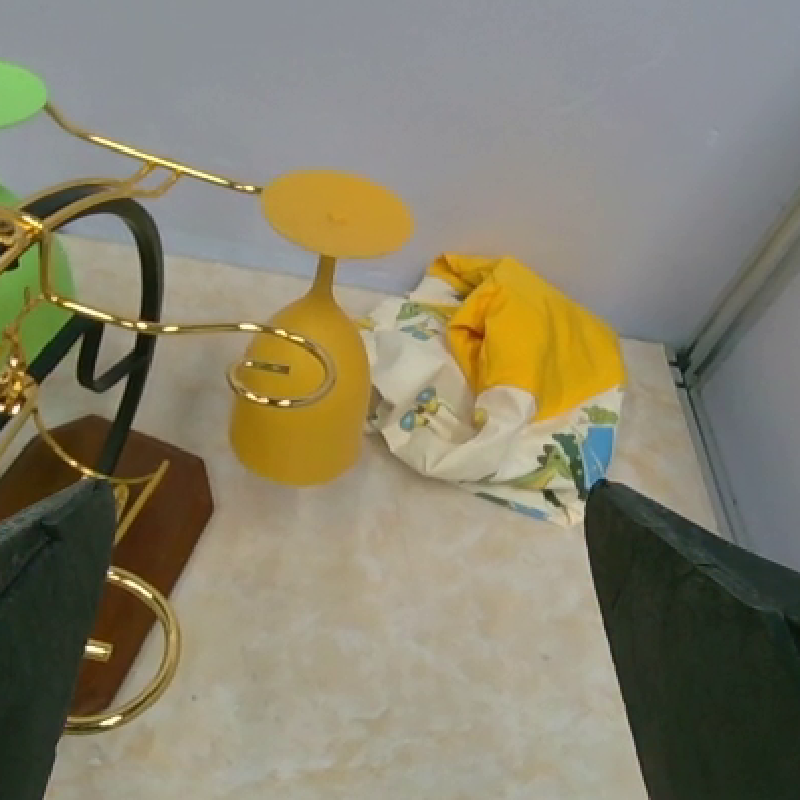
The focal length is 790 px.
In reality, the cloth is 22.4 cm wide.
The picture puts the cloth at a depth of 58.8 cm.
